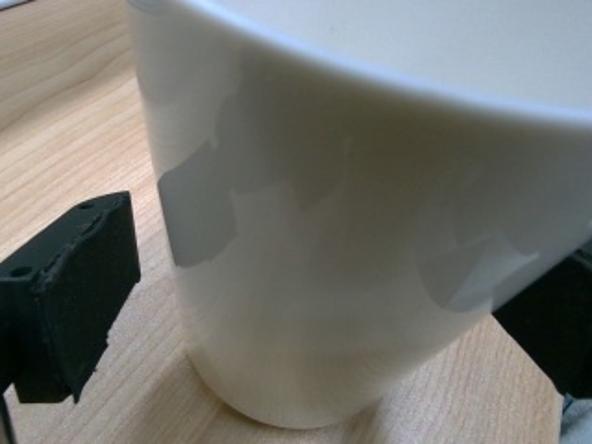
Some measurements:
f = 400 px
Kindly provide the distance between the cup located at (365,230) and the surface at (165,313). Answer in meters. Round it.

Close to 0.10 m.

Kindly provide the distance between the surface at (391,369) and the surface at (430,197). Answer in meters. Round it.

Close to 0.05 m.

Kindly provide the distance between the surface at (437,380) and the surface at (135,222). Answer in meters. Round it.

Close to 0.12 m.

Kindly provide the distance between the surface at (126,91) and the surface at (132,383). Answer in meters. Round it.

Close to 0.15 m.

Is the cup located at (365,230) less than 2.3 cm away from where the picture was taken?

no

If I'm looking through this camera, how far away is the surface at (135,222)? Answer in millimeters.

146 mm.

